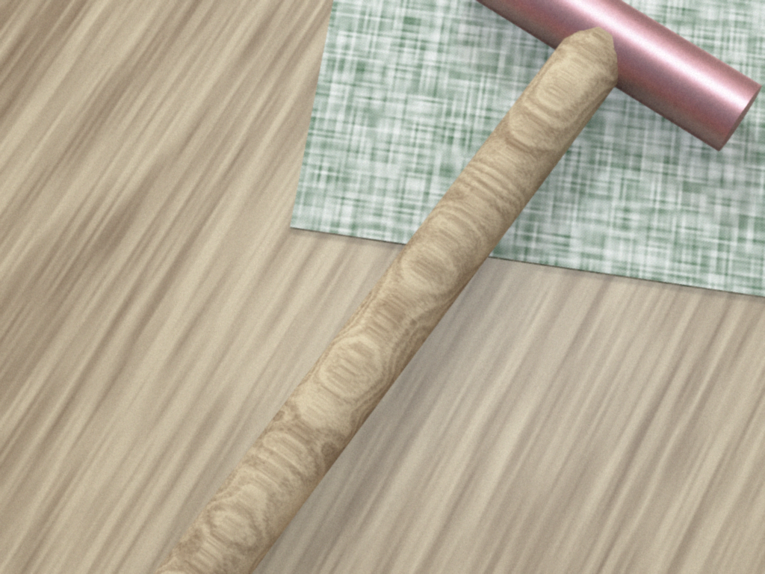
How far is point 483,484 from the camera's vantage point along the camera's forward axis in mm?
502

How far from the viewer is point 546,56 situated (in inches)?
21.83

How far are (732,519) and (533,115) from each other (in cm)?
15.0

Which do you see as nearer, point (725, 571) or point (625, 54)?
point (725, 571)

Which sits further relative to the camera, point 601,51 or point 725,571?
point 601,51

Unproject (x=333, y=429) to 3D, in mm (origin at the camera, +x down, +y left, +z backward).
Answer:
(45, 16, -483)

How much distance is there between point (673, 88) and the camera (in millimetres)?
524

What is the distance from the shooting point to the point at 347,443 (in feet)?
1.61

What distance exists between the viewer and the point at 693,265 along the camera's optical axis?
1.728ft

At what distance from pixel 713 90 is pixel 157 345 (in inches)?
8.24

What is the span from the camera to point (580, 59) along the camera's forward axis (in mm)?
525

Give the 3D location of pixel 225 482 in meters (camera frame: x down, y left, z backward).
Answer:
(0.062, 0.050, -0.481)

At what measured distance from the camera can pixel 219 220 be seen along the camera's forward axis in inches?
21.03

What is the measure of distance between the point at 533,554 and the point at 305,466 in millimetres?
81

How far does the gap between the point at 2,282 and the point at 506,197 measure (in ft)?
0.58

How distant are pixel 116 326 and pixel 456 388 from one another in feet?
0.39

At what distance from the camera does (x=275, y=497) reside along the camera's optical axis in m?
0.47

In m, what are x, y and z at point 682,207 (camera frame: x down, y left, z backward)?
(-0.028, -0.105, -0.534)

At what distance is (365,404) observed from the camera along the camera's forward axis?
0.49m

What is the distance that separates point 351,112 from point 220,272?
0.249 ft

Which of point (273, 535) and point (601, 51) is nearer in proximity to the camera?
point (273, 535)
